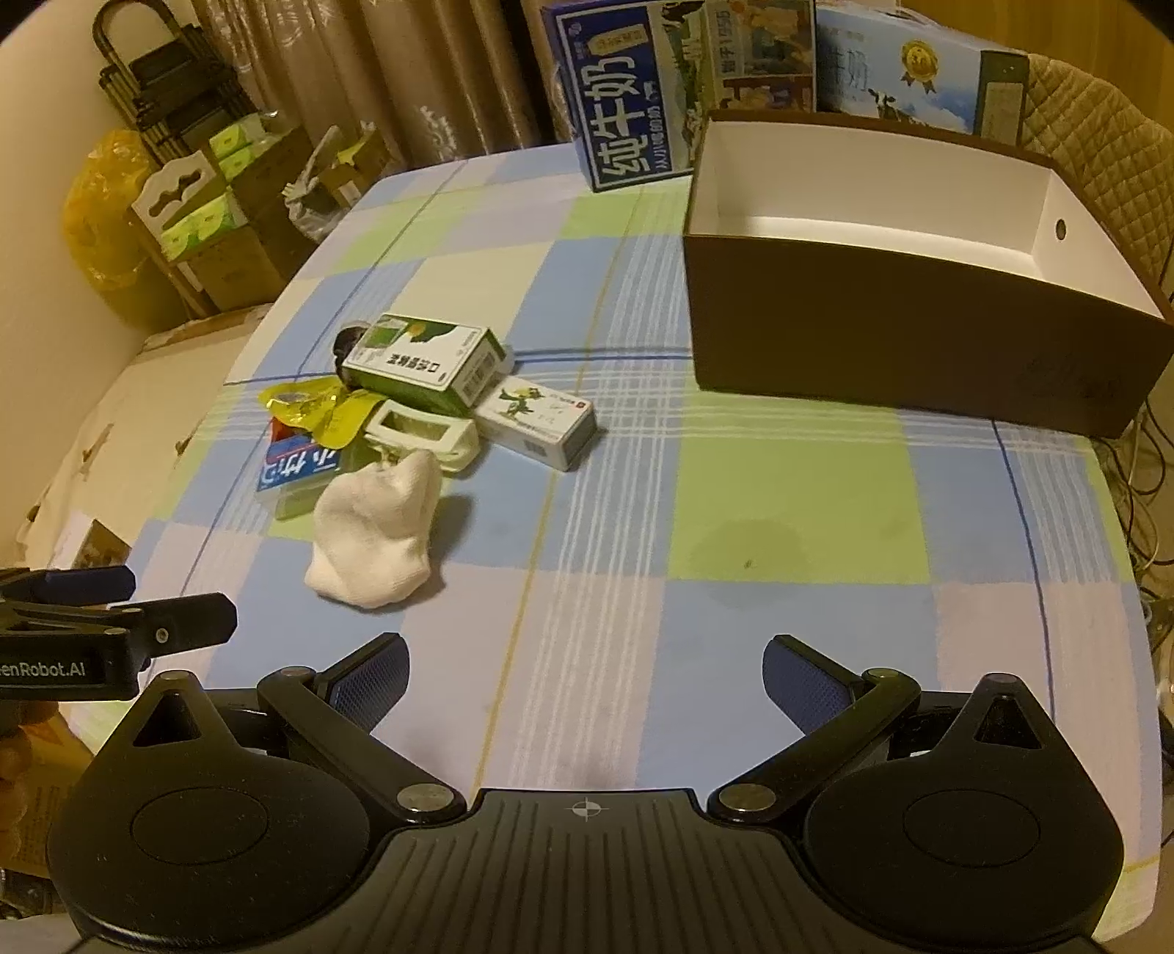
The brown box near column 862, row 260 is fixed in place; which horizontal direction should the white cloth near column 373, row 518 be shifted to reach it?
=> right
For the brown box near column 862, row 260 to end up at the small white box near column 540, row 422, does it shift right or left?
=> left
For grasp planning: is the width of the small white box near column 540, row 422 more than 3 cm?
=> yes
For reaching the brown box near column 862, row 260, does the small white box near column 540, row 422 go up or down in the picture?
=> up
